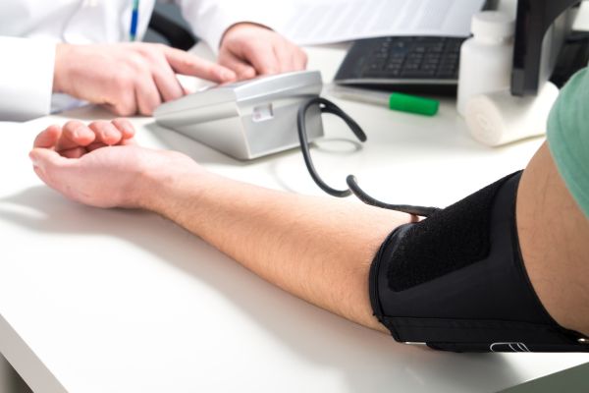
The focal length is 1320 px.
Prompt: Can you tell how far the black computer keyboard is from the camera? Measure in m. Leave out the unit.
Response: 1.55

Prompt: Quick sanity check: point (x=109, y=204) more than 2.4 meters out from the camera? Return a boolean.
Response: false

Prompt: What's the depth to the black blood pressure cuff? Measure in m. Leave out the unit.
Response: 1.06

Prompt: Could you tell me how far apart the green marker @ (x=389, y=100) and the white gauze roll @ (x=508, y=115) really are? Measure in m. Leave out the unit.
Response: 0.17

